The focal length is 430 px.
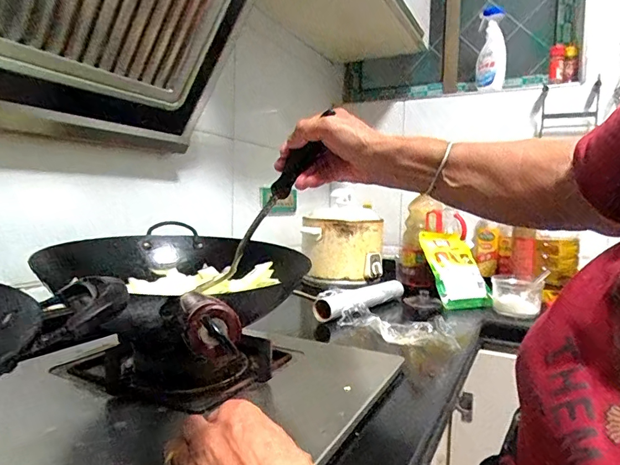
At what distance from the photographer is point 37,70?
0.582 meters

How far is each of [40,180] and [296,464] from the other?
0.612 metres

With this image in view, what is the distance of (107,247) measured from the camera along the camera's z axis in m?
0.662

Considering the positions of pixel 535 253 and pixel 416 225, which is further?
pixel 416 225

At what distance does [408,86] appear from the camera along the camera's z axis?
5.012 feet

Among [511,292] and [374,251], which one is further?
[374,251]

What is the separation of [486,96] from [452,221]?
44.3 centimetres

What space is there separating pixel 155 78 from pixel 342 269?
25.44 inches

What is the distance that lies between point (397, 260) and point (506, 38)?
76.7 centimetres

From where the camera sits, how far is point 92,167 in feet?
2.564

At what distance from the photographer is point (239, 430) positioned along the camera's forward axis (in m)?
0.278

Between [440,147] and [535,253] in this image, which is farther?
[535,253]

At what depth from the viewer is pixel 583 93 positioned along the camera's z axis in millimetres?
1178

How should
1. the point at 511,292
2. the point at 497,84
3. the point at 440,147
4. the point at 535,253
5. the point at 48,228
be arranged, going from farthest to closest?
the point at 497,84 → the point at 535,253 → the point at 511,292 → the point at 48,228 → the point at 440,147

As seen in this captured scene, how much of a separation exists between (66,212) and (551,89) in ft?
4.115

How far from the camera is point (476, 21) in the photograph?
146.0 centimetres

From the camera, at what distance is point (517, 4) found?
53.30 inches

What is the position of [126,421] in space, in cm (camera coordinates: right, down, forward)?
(-18.7, 19.3, 43.8)

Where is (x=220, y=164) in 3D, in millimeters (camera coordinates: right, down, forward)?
(-234, -178, 1115)

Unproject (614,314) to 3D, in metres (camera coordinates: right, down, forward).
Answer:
(0.158, 0.043, 0.223)

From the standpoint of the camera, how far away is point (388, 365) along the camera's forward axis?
58.4 cm

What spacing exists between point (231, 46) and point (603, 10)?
100.8 cm

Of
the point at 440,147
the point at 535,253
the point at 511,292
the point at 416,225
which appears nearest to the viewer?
the point at 440,147
